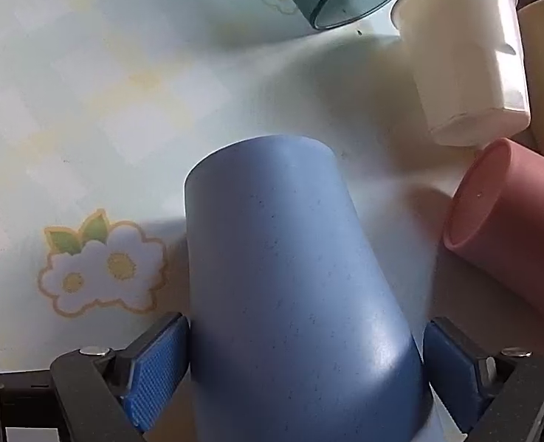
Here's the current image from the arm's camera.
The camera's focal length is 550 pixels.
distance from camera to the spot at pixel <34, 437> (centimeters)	14.8
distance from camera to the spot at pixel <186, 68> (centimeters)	21.9
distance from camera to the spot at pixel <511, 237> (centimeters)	19.5
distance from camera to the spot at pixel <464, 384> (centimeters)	11.0
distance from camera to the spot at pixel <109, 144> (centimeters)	19.7
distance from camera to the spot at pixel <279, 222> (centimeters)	13.5
